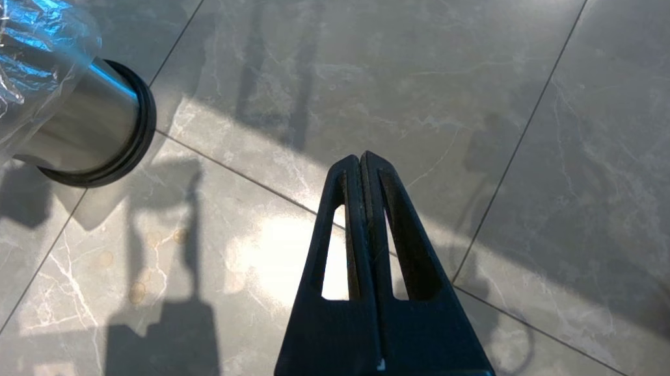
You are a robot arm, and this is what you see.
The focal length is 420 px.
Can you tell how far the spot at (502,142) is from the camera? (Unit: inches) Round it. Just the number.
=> 25
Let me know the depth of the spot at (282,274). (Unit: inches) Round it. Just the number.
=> 25
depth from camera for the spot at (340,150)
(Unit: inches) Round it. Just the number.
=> 25
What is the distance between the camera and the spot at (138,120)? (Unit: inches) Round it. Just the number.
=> 26
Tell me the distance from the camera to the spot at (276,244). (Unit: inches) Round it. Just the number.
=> 25
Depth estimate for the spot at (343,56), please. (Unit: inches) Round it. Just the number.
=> 27
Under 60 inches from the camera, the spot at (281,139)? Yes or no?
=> yes
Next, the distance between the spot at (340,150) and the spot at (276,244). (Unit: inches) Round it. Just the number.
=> 7
